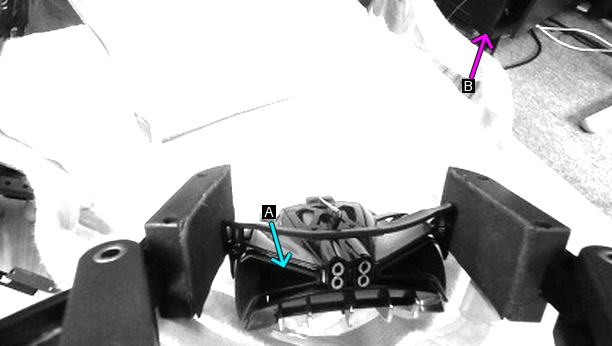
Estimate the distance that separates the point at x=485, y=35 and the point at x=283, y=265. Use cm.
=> Just about 179.1 cm.
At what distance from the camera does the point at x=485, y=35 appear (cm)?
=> The depth is 149.3 cm.
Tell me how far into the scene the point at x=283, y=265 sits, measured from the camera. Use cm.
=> The camera is 8.5 cm from the point at x=283, y=265.
